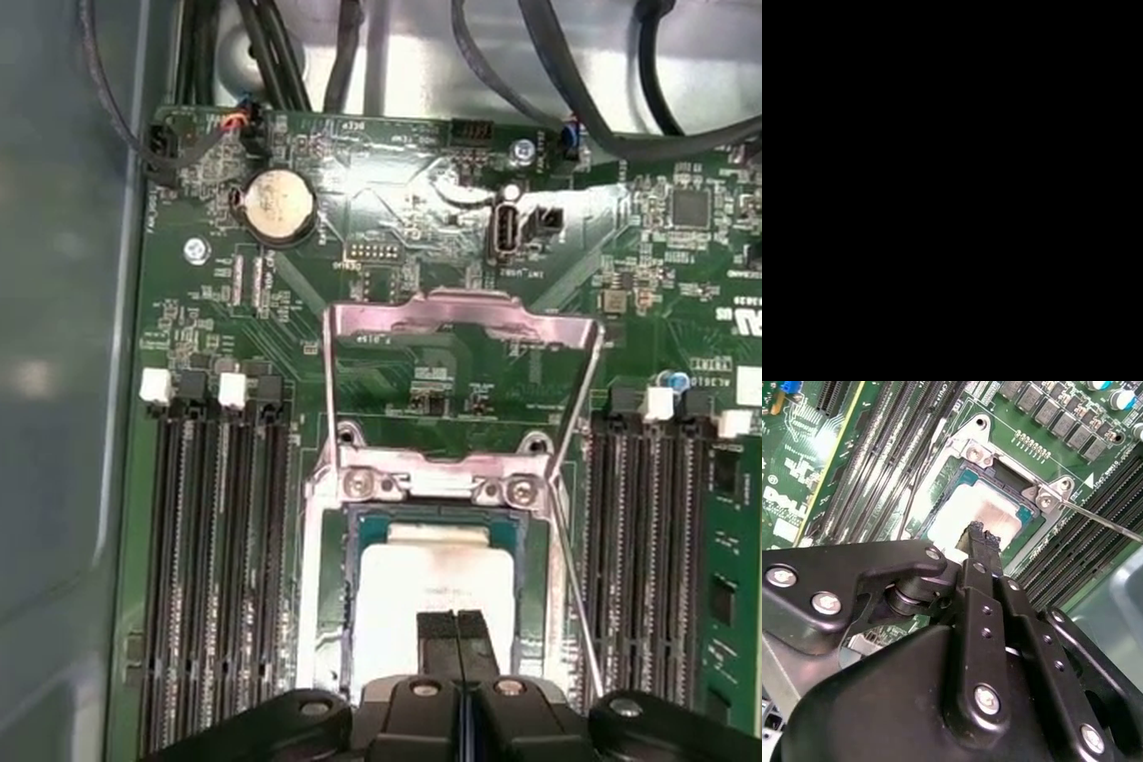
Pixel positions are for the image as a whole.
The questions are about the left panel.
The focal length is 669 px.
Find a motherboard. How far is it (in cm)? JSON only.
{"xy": [670, 259], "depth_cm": 19.9}
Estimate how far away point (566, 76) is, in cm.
15.6
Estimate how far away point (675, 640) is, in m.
0.190
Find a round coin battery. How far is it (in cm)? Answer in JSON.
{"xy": [281, 207], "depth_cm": 19.0}
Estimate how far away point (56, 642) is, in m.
0.162
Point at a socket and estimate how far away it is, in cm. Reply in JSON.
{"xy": [331, 490], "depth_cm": 19.0}
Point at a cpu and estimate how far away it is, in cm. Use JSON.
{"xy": [405, 591], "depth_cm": 18.3}
